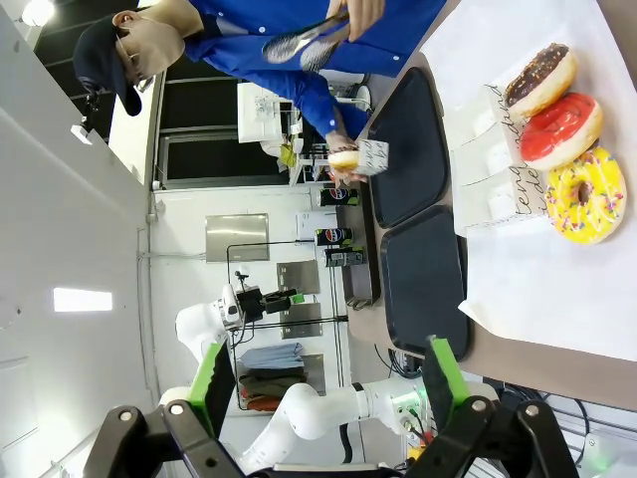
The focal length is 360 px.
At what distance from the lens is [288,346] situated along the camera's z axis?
3365mm

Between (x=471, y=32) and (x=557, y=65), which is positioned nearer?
(x=557, y=65)

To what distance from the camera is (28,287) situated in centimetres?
171.2

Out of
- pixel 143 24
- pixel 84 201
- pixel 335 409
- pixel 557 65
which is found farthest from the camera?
pixel 84 201

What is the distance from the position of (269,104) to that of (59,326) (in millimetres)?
2264

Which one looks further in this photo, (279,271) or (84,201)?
(279,271)

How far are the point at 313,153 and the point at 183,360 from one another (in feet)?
8.24

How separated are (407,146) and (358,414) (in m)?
0.82

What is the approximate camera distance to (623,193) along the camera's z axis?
218 mm

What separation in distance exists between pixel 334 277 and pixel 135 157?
7.929ft

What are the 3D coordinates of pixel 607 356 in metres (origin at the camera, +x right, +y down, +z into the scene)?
(0.278, 0.106, 0.256)

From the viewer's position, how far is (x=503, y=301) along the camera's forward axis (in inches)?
15.74

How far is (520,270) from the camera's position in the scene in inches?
14.93

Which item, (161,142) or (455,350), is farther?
(161,142)

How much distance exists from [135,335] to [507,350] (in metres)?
3.40

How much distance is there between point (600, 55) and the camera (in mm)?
233

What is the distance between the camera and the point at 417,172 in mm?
661

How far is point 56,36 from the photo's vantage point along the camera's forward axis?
2841 millimetres

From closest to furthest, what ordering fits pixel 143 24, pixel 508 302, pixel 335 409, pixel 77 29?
pixel 508 302, pixel 143 24, pixel 335 409, pixel 77 29

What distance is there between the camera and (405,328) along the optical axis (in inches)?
29.85

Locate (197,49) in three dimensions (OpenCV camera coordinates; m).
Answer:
(-0.253, -0.410, 0.644)

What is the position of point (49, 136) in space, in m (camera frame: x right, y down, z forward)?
(-1.857, -0.751, 1.902)

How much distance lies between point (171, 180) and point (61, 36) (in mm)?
2330
